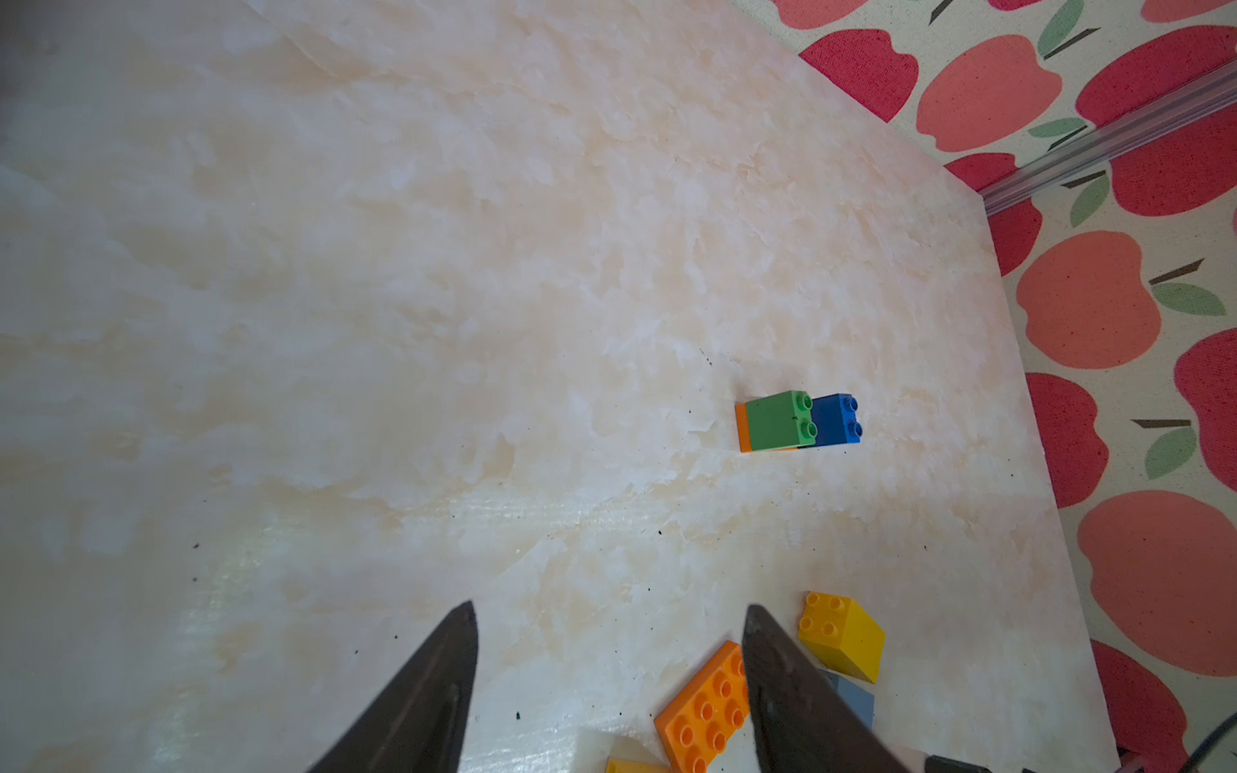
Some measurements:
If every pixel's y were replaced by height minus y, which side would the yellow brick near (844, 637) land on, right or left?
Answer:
right
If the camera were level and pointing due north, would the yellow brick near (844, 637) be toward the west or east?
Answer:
east
